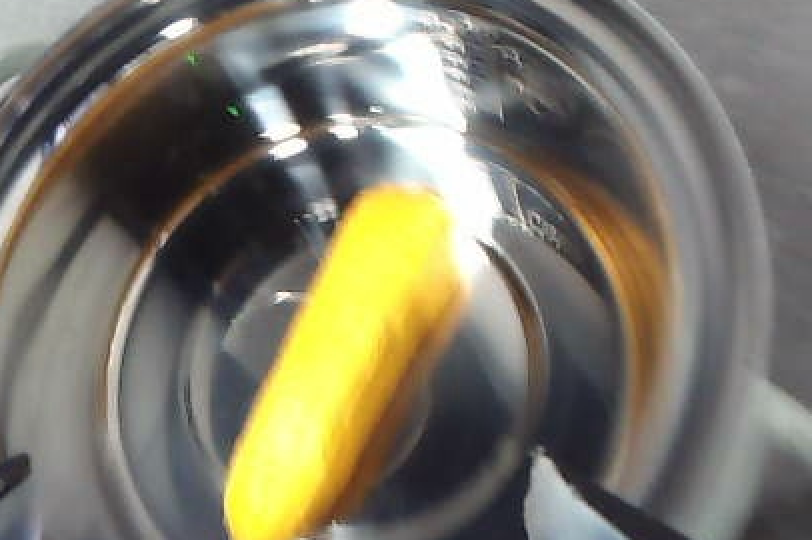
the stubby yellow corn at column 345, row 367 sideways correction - 1.9 centimeters to the right
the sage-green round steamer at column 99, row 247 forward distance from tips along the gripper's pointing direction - 19.9 centimeters
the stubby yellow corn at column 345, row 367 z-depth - 27.9 centimeters
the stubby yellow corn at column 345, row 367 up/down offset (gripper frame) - 4.7 centimeters down
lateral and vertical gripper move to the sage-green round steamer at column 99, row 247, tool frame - 6.7 centimeters to the left; 2.8 centimeters down
